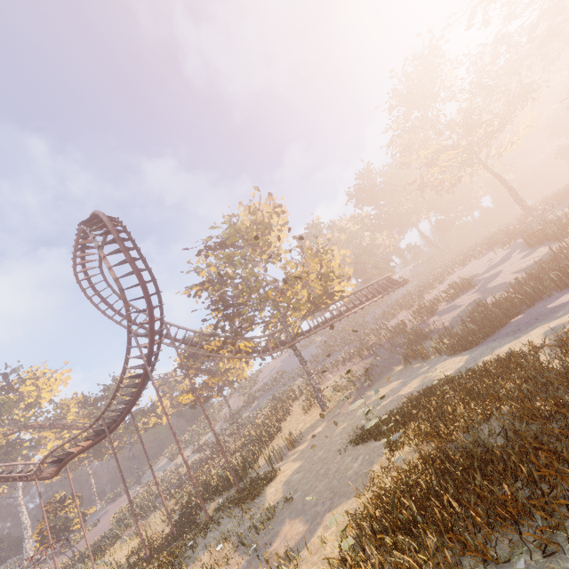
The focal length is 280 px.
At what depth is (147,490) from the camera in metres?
43.4

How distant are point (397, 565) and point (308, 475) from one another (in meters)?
9.40

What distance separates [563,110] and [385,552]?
72.1 meters

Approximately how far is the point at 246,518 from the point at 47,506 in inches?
1592

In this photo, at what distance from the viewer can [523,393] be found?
7.61 m

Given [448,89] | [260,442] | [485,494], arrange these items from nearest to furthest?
1. [485,494]
2. [260,442]
3. [448,89]

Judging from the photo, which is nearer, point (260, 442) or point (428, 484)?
point (428, 484)

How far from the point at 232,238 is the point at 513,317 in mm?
21533

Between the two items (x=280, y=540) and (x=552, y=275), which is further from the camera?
(x=552, y=275)

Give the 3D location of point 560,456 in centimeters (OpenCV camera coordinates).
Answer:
(472, 294, 486)

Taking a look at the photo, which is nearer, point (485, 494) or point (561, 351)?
point (485, 494)

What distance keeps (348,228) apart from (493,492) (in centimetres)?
7331

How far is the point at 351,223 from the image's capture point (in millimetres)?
73000

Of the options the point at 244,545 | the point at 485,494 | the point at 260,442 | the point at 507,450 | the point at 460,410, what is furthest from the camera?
the point at 260,442

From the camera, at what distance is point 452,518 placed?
4531mm

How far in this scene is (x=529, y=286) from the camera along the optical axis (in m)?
17.3

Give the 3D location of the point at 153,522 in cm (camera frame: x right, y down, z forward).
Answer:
(-1360, 2467, 2952)

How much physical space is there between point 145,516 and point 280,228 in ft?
113

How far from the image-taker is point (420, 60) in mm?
37031

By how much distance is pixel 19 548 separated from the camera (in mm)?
48344

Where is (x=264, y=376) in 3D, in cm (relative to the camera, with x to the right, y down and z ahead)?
(-475, 2185, 6756)

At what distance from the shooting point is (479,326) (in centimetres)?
1794

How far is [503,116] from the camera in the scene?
1325 inches
